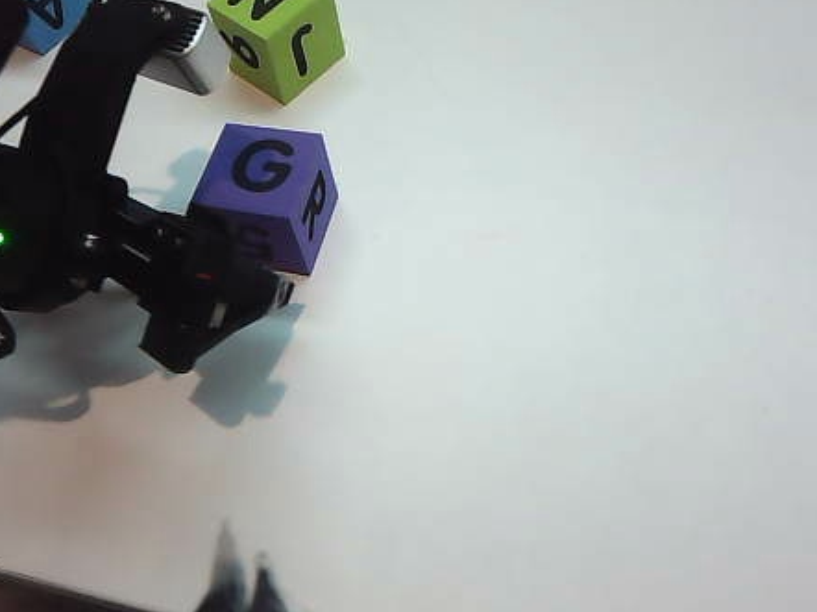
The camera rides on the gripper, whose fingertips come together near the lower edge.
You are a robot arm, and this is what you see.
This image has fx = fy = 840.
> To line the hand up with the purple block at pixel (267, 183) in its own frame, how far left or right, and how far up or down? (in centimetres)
2.4 to the left, then 9.3 down
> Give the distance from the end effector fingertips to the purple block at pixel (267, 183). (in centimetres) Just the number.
30.2
